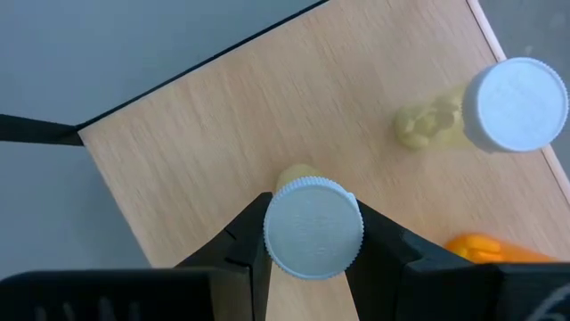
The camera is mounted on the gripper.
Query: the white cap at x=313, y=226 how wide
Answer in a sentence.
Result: The breadth of the white cap at x=313, y=226 is about 25 mm.
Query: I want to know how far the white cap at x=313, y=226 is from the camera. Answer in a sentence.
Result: From the viewpoint of this photo, the white cap at x=313, y=226 is 72 mm away.
